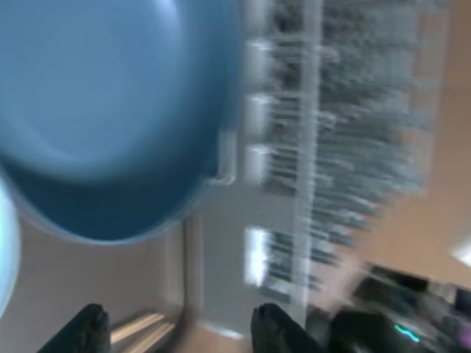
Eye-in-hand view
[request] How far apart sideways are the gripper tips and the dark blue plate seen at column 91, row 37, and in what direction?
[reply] Relative to the jaws, the side-to-side position of the dark blue plate seen at column 91, row 37 is 54 millimeters to the left.
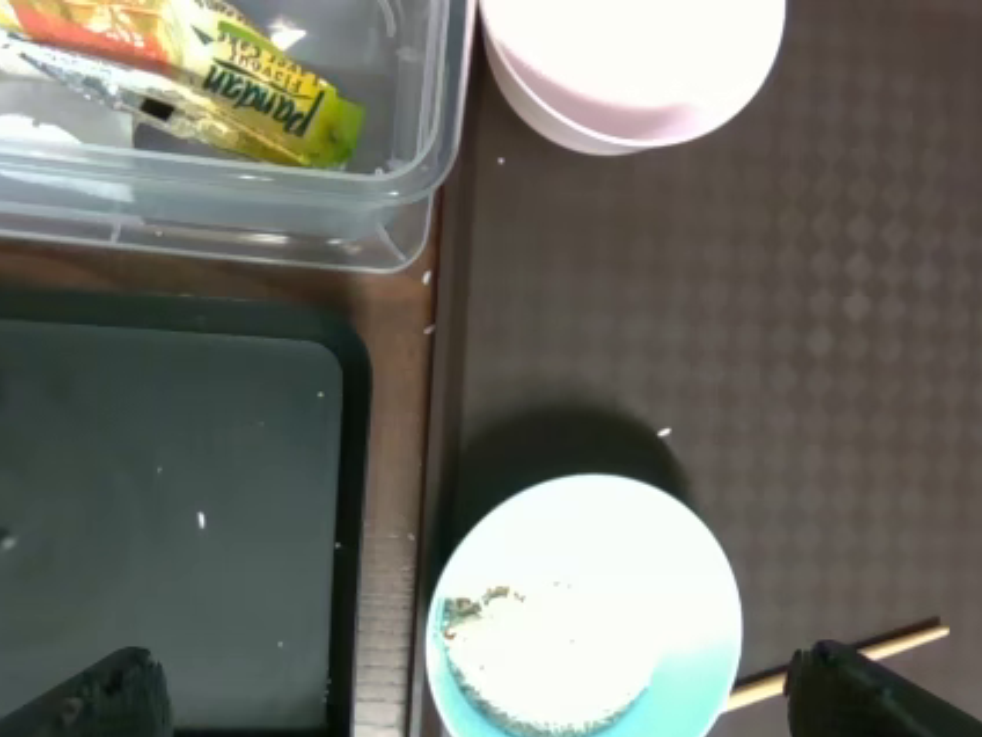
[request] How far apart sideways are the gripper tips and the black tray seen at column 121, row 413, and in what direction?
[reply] Relative to the jaws, the side-to-side position of the black tray seen at column 121, row 413 is 137 millimeters to the left.
